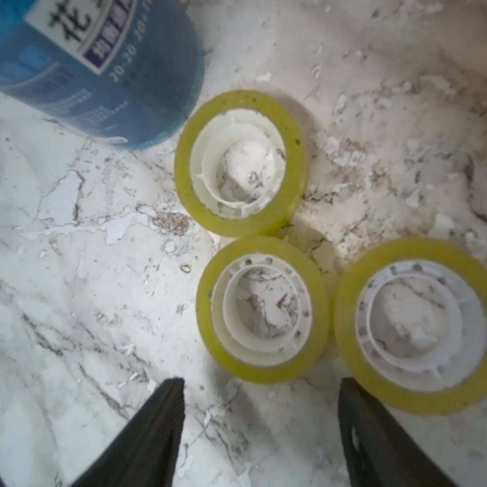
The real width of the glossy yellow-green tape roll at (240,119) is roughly 2 in.
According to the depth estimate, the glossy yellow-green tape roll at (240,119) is 4 in from the camera.
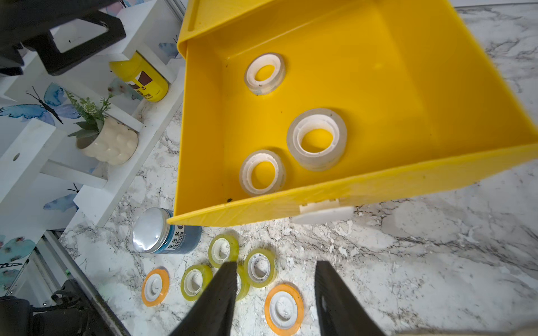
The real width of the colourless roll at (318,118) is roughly 2 in.
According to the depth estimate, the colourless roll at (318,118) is 6 in from the camera.
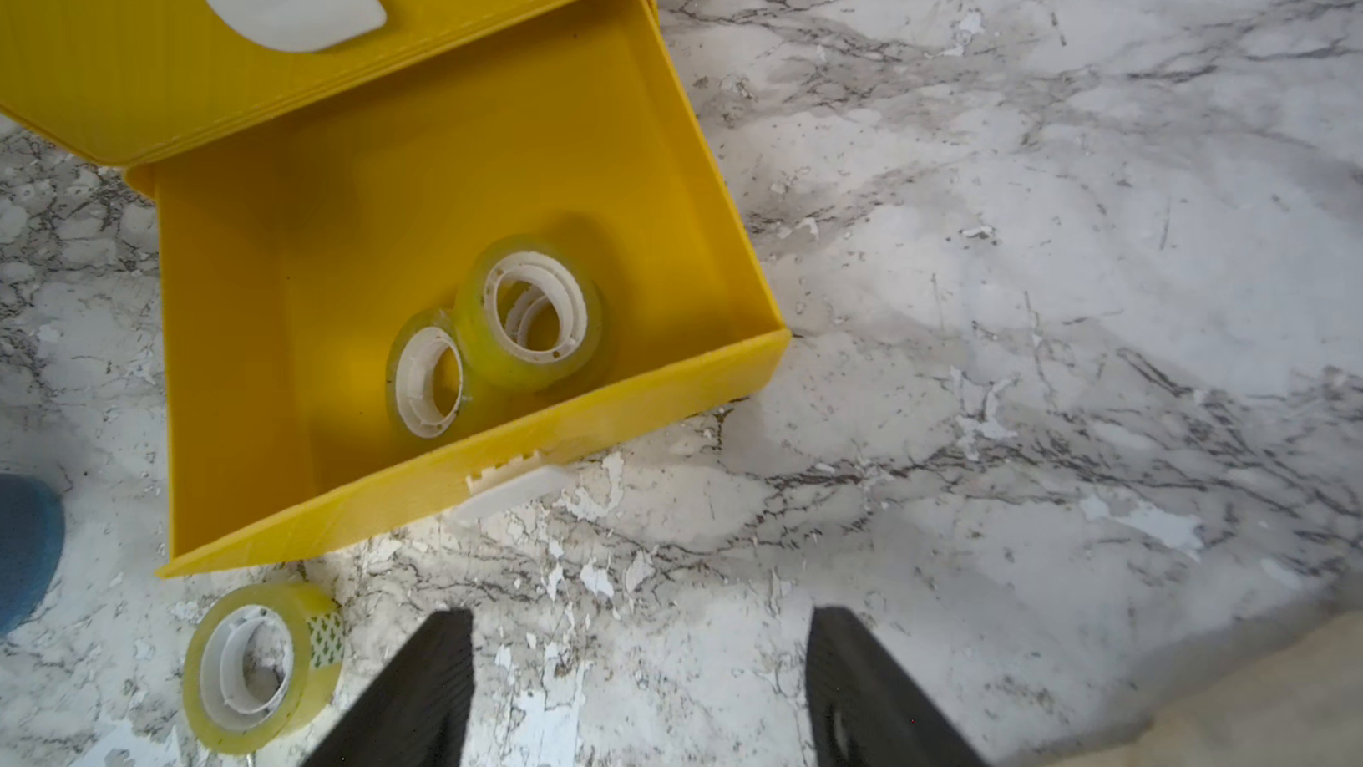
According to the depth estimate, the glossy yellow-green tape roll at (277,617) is 8 in from the camera.
